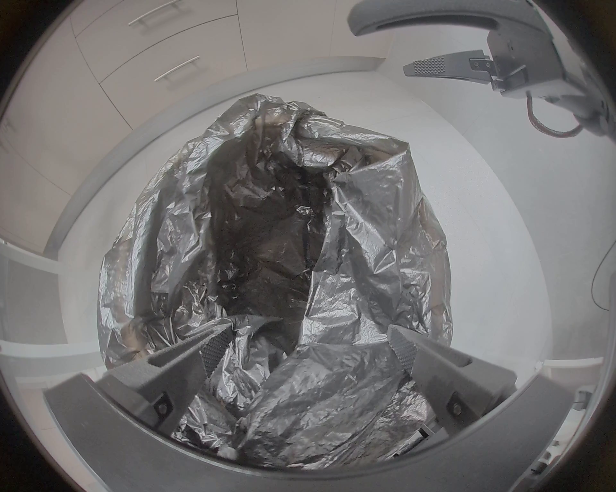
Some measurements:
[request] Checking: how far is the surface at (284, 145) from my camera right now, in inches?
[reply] approx. 4.6 in
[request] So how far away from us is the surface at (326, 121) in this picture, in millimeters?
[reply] approx. 112 mm
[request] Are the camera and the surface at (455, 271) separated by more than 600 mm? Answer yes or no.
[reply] no
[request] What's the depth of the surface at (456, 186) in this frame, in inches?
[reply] approx. 17.1 in
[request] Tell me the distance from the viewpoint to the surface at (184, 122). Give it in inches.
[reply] approx. 18.2 in
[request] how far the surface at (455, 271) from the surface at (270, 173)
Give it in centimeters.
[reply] approx. 49.9 cm
